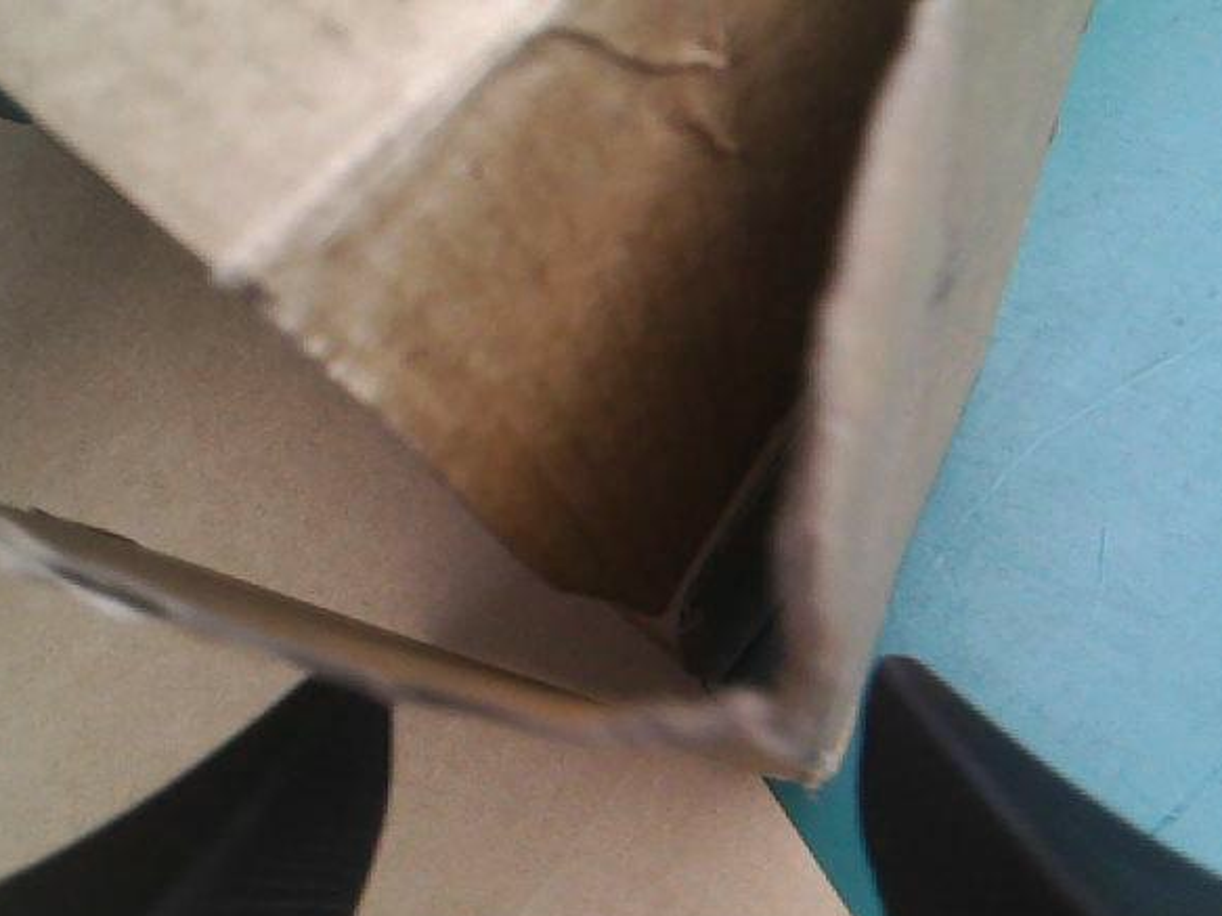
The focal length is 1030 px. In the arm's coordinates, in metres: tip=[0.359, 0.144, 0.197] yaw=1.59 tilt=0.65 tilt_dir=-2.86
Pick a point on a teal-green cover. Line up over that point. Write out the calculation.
Teal-green cover: pixel (1120, 420)
Spot straight below the gripper: (711, 732)
Offset right in the picture: about 0.090 m
Offset up in the picture: about 0.068 m
Picture right, in the arm's axes = (cos(yaw), sin(yaw)) = (cos(1.59), sin(1.59)) = (-0.019, 1.000)
Picture up, in the arm's axes = (-sin(yaw), cos(yaw)) = (-1.000, -0.019)
Move = offset right * picture right + offset up * picture up = 0.090 * (-0.019, 1.000) + 0.068 * (-1.000, -0.019) = (-0.070, 0.089) m
Goal = tip + move = (0.359, 0.144) + (-0.070, 0.089) = (0.289, 0.233) m
Distance to move = sqrt((-0.070)^2 + 0.089^2) = 0.113 m
Lined up to begin with (within 0.02 m)? 0.113 >= 0.02, so no
